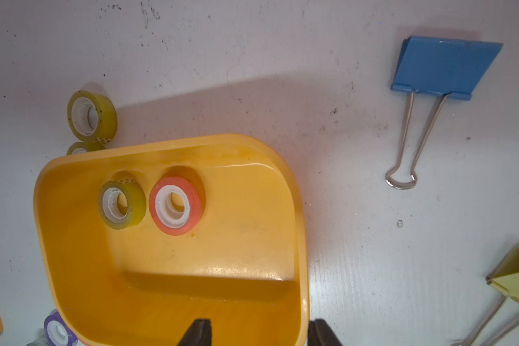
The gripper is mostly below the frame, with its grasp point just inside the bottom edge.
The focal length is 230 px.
Question: how far left right up down to get on the purple roll at <63, 340>
I need it in m.
Answer: 0.292 m to the left, 0.221 m down

Question: What's the spacing between the jaw tips and the glossy yellow-orange plastic storage box at <135, 280> (m)?
Answer: 0.238 m

Question: How far must the end effector move forward until its tips are level with the purple roll at <63, 340> (m)?
Answer: 0.145 m

